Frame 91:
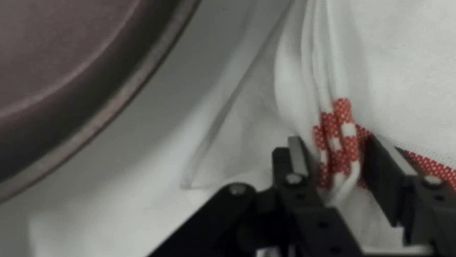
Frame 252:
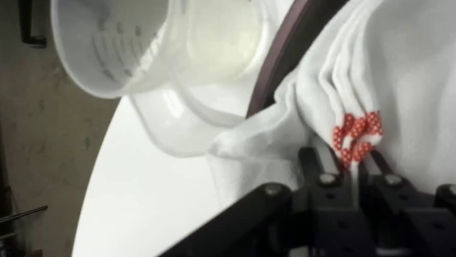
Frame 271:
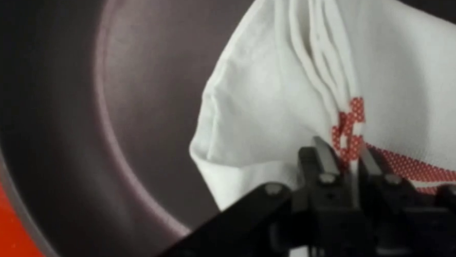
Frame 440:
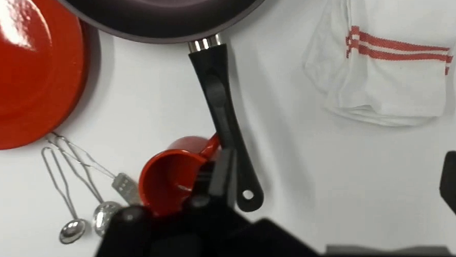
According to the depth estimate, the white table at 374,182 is 18.8 inches from the camera.
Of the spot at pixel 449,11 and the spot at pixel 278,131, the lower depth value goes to the spot at pixel 449,11.
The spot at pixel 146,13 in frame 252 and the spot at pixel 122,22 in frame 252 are 0.5 inches apart.
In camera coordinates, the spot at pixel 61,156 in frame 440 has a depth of 20.5 inches.
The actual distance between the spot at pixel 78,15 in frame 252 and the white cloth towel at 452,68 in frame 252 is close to 6.6 inches.
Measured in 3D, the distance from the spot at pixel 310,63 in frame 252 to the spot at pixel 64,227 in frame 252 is 77.7 inches.
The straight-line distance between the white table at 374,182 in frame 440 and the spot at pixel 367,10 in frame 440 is 8.5 inches.
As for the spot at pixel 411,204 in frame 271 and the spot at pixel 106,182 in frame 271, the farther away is the spot at pixel 106,182 in frame 271.
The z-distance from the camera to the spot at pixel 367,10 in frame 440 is 16.5 inches.
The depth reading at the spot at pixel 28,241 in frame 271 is 11.4 inches.
